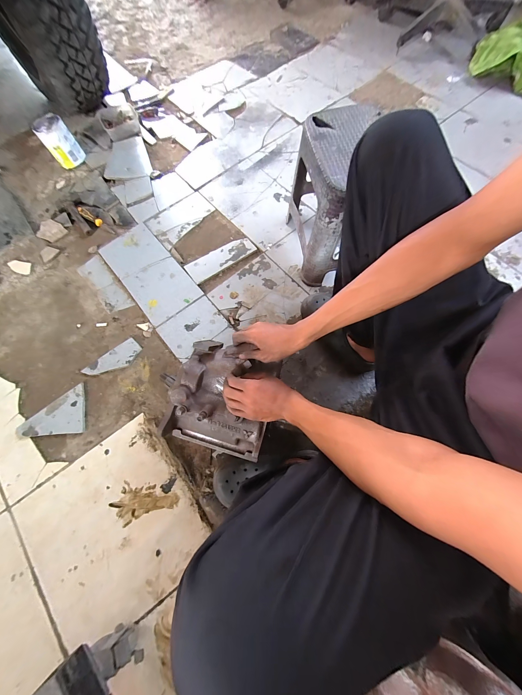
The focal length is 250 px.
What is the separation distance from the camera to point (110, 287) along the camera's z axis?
826mm

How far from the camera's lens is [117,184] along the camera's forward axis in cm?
98.2

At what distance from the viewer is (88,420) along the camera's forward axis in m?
0.68

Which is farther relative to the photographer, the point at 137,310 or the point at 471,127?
the point at 471,127

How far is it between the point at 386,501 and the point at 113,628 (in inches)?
28.41

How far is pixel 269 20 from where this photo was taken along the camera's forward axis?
4.448 feet

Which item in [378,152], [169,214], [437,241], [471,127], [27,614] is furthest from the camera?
[471,127]

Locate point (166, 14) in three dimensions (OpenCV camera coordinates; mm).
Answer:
(-521, -1808, 1395)

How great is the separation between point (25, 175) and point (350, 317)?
1.42 meters

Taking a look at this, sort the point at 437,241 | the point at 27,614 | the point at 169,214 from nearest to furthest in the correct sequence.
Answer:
the point at 437,241
the point at 27,614
the point at 169,214

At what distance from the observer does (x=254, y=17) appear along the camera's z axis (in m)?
1.36

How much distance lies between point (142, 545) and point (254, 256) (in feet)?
2.89

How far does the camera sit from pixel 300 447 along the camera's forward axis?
0.62m

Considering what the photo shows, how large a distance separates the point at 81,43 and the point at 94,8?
111.3cm

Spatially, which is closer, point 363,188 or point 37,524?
point 363,188

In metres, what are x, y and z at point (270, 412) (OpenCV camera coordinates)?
(0.017, 0.122, 0.444)

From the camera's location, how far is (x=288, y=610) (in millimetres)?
147

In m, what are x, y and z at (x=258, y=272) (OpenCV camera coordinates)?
(-0.010, -0.244, 0.824)

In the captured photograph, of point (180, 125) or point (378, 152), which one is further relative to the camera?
point (180, 125)

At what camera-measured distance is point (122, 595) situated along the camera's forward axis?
539mm

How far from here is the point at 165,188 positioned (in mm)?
959

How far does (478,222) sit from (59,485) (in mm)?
970

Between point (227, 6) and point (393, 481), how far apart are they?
2320mm
